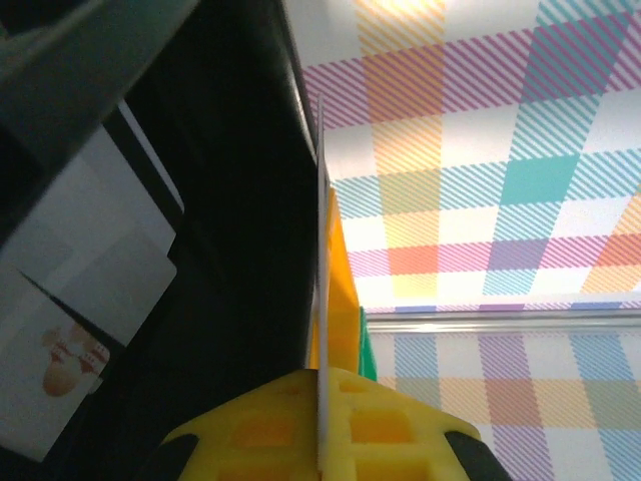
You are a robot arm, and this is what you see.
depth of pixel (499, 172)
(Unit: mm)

Estimated at 544 mm.

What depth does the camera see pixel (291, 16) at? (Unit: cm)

Close to 40.1 cm.

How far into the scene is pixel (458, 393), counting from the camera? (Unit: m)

Close to 0.784 m.

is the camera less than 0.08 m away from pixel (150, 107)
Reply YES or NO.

NO.

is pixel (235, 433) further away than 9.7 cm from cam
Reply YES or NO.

NO.

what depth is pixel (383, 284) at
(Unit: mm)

Around 791 mm.

